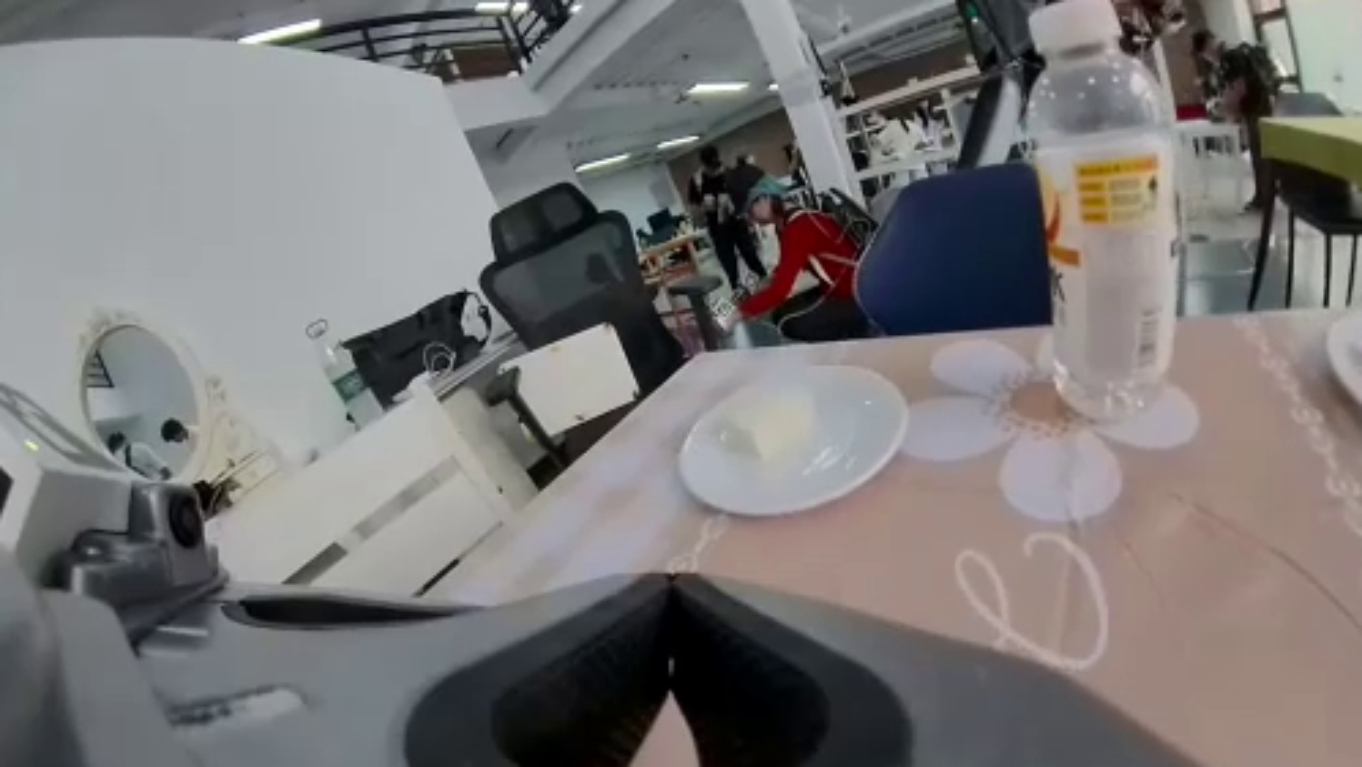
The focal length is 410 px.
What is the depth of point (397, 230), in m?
1.477
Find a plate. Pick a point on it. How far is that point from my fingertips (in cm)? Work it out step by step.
Where the fingertips would meet: at (648, 561), depth ≈ 10.7 cm
Plate: at (863, 410), depth ≈ 25.5 cm
Forward = object depth - fingertip depth = 25.5 - 10.7 = 14.8 cm
Right of the fingertips ≈ 13.1 cm
Down from the fingertips ≈ -2.5 cm
Distance = √(forward² + right² + down²) = √(14.8² + 13.1² + (-2.5)²) = 19.9 cm
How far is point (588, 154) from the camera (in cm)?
451.0
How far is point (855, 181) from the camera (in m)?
2.440
